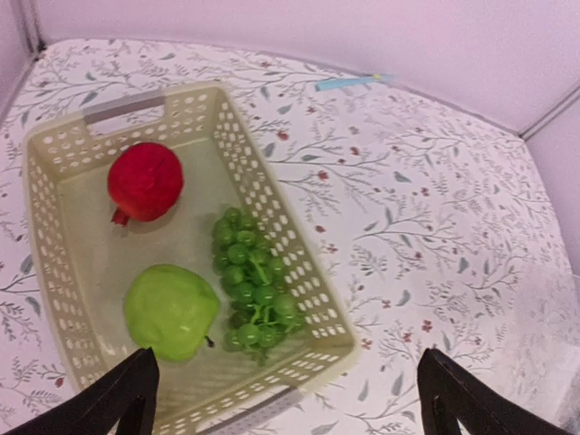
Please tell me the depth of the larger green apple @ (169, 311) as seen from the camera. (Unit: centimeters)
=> ~20.5 cm.
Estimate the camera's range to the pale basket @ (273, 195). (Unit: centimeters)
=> ~26.9 cm.
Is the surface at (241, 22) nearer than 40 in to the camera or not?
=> Yes.
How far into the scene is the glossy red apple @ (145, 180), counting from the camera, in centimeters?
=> ~24.3 cm.
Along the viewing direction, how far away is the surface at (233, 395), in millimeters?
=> ~235 mm.
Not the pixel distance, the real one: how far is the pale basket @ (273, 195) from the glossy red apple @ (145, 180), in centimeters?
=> ~11.2 cm.
